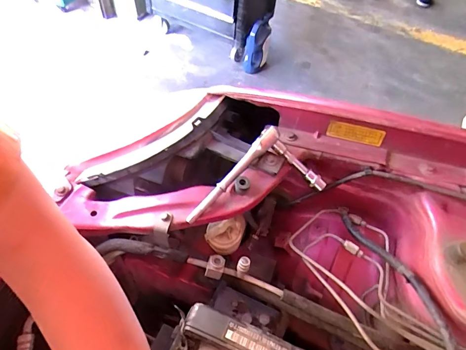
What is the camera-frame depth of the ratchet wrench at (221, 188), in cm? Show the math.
Edges: (185, 220), (277, 128)
Physical size across the view ~ 17.4 cm
Size in pixels = sqrt((277 - 185)**2 + (220 - 128)**2) = 130 px
Focal length ~ 330 px
Distance from the camera = focal length * physical size / size in pixels = 330 * 17.4 / 130 = 44.2 cm
